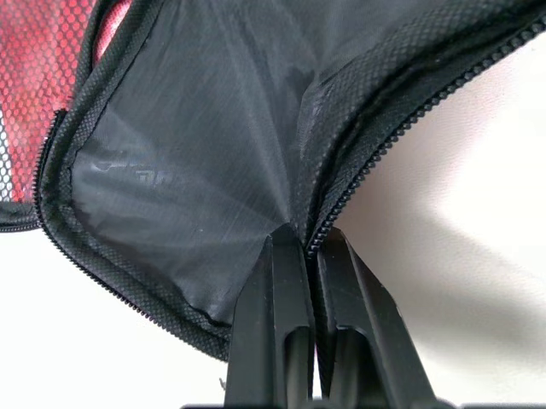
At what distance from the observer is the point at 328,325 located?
0.06m

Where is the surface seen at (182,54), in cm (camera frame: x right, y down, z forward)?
(-3.3, -5.6, 12.4)

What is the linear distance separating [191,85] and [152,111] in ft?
0.06

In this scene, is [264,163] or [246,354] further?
[264,163]

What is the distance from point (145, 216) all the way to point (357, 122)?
8.5 cm

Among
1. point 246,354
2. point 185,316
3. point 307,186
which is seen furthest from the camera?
point 185,316

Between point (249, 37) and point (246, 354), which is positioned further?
point (249, 37)

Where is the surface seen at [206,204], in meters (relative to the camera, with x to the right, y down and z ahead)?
(-0.022, 0.000, 0.117)

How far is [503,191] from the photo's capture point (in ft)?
0.34

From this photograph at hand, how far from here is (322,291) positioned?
68mm

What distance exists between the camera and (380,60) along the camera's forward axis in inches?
2.55

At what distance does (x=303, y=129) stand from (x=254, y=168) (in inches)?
0.91

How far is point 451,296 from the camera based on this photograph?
103 mm

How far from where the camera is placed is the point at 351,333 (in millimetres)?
60

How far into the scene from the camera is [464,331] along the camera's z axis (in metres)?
0.10

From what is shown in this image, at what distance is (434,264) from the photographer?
0.344ft

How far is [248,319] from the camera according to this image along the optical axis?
0.204 ft

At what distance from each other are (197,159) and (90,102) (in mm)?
57

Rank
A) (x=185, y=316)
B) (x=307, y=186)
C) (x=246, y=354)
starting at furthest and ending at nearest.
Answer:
(x=185, y=316), (x=307, y=186), (x=246, y=354)

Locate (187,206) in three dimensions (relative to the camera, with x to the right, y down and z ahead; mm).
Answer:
(-29, 1, 118)

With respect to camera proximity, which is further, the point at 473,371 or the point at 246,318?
the point at 473,371

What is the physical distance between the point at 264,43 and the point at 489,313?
0.367 feet

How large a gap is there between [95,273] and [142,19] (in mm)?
99
